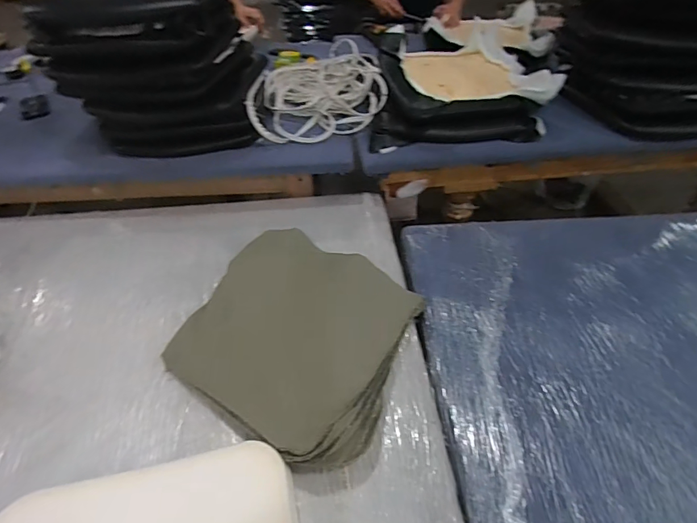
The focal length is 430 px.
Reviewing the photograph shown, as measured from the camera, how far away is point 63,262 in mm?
1128

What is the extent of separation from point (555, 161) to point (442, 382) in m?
0.824

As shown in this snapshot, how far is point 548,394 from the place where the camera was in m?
0.819

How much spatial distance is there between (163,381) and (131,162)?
0.703 metres

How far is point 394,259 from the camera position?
1118 mm

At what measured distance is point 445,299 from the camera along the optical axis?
99.3cm

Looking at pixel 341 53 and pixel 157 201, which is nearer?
pixel 157 201

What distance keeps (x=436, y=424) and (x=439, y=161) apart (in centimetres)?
74.5

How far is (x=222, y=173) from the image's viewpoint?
1.294 meters

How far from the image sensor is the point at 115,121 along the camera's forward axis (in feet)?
3.832

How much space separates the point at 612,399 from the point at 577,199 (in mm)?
1582

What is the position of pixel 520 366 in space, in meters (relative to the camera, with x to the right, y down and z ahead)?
(0.347, 0.212, 0.860)

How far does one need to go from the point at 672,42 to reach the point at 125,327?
1.589 meters

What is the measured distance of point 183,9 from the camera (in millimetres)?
1012

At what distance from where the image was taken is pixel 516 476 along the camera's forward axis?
0.719 metres

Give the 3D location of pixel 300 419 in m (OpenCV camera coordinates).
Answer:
(-0.083, 0.276, 0.746)

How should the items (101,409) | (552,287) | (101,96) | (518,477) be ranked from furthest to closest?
(101,96)
(552,287)
(101,409)
(518,477)

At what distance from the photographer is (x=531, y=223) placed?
1.296 meters

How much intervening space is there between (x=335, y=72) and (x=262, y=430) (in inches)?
46.89

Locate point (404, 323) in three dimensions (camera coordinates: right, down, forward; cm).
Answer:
(11.7, 13.1, 89.7)

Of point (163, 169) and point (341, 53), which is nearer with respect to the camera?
point (163, 169)

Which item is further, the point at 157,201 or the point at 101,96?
the point at 157,201

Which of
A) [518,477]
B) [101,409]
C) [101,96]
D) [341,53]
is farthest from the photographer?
[341,53]
